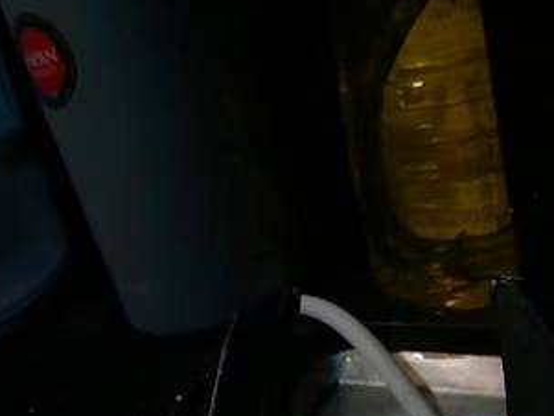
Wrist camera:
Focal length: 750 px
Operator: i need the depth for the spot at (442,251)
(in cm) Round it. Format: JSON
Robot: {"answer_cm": 37}
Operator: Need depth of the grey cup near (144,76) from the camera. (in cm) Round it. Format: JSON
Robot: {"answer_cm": 37}
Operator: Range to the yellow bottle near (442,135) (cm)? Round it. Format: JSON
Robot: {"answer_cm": 36}
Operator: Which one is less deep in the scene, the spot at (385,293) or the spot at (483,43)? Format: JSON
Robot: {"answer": "spot at (483,43)"}
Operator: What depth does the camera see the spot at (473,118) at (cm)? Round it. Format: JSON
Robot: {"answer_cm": 35}
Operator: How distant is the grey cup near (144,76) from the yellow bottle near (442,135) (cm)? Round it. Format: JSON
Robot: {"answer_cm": 15}
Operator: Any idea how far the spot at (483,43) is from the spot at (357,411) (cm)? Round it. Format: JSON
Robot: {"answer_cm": 18}
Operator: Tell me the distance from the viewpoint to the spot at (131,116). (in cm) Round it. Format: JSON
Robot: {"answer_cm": 38}
